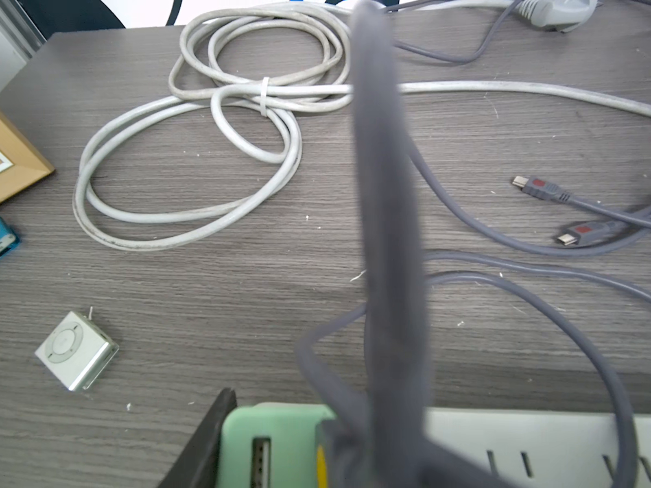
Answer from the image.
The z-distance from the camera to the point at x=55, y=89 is 28.3 cm.
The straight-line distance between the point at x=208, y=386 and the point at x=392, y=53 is 30.5 cm.
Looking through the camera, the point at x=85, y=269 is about 17.7 cm away.
